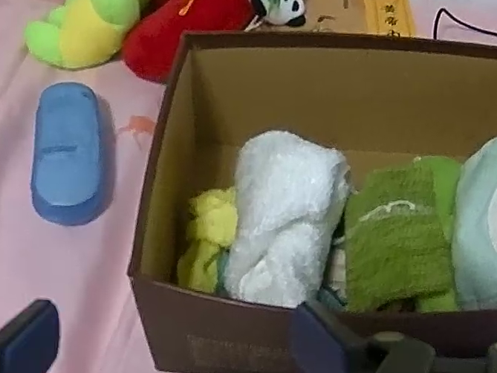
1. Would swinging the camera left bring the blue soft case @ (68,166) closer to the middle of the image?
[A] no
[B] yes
[B] yes
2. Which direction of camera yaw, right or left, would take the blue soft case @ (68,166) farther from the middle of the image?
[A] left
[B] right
[B] right
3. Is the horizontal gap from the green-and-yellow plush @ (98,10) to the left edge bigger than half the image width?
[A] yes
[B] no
[B] no
